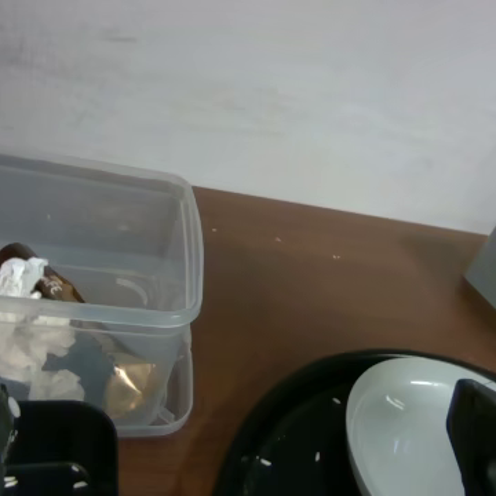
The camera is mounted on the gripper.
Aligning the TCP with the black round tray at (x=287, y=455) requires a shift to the right.
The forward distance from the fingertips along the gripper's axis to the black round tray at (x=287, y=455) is 12.6 centimeters.
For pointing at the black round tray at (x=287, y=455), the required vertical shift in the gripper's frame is down.
